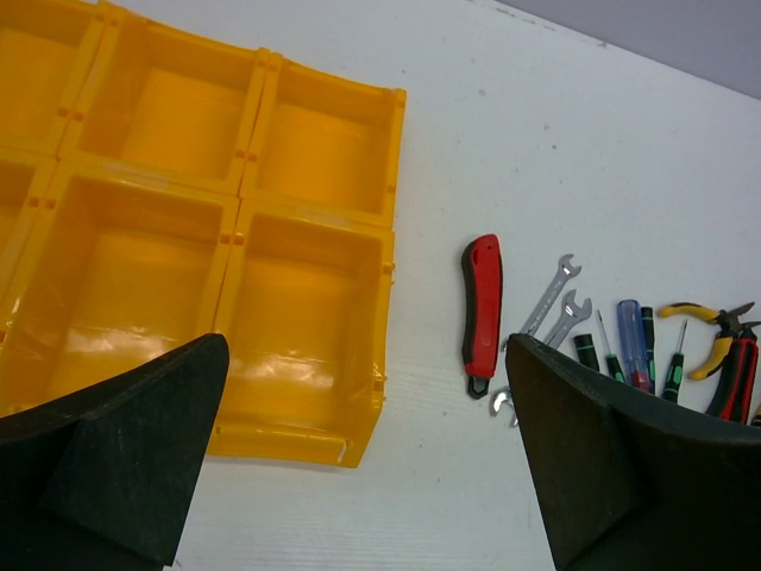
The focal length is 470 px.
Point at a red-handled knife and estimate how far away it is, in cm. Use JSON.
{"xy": [482, 258], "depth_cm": 44.5}
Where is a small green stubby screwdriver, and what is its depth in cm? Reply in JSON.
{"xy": [672, 386], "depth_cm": 48.0}
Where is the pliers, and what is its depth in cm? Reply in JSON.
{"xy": [730, 332], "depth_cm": 52.7}
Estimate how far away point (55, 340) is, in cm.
32.9
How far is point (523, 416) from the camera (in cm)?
13.3
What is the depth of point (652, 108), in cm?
62.4
